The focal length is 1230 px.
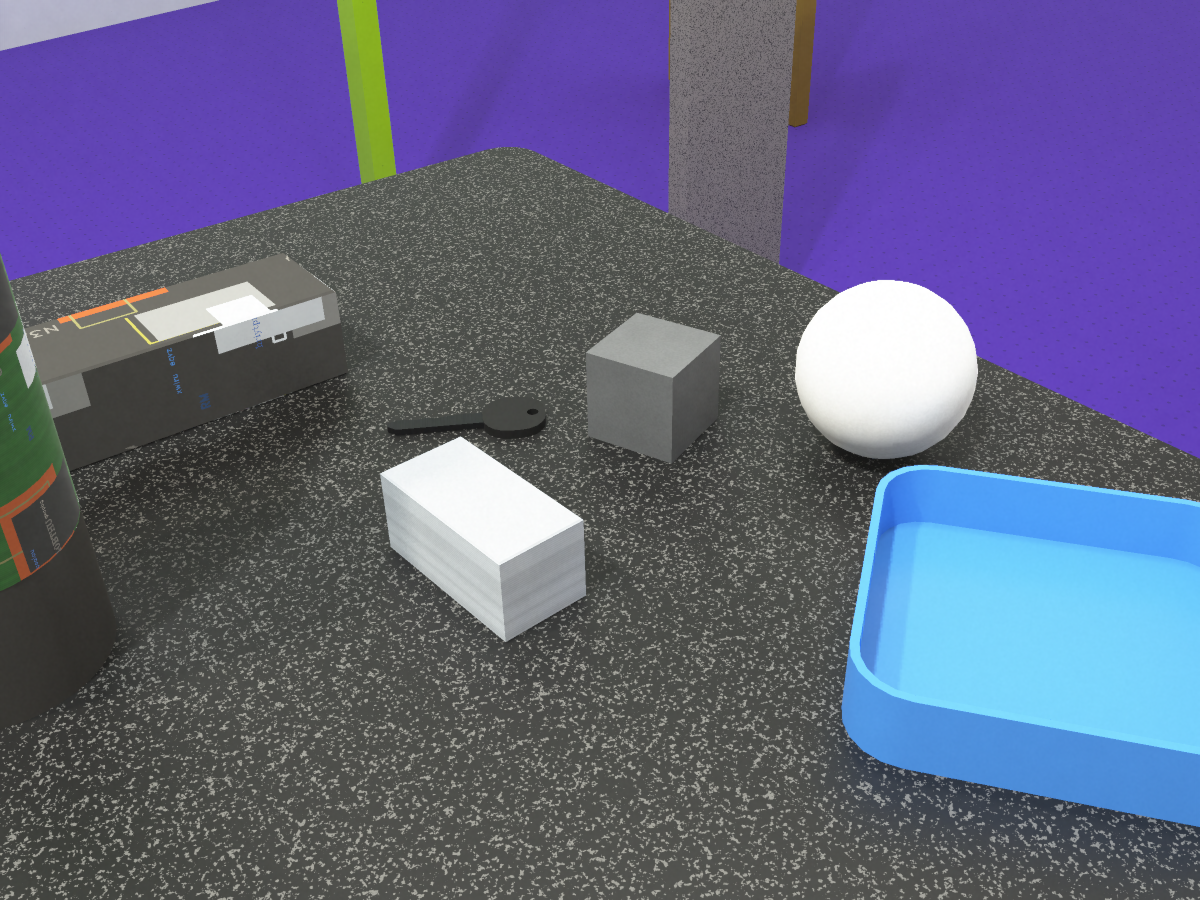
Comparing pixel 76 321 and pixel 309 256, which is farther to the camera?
pixel 309 256

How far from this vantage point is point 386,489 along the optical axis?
1.155ft

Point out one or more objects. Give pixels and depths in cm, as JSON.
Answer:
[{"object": "cube", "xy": [653, 386], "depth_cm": 38.8}, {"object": "block", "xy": [485, 536], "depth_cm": 32.5}]

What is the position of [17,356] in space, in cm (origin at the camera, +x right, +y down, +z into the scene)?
(-13.4, -2.1, 28.2)

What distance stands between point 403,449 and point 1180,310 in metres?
1.651

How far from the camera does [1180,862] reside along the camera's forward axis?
0.879 feet

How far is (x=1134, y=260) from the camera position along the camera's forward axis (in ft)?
6.289

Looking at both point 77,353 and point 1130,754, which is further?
point 77,353

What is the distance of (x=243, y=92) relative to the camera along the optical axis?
2.723 metres

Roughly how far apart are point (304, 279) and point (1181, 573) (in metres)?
0.303

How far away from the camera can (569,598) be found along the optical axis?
1.119ft

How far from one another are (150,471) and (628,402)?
15.9 centimetres

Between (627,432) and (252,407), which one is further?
(252,407)

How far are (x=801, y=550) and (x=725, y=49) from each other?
1.253 m

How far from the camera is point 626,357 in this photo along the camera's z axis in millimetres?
394

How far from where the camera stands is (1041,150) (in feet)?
7.626

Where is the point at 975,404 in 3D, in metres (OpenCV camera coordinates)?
(0.131, -0.016, 0.427)

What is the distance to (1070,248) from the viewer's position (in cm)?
195.8
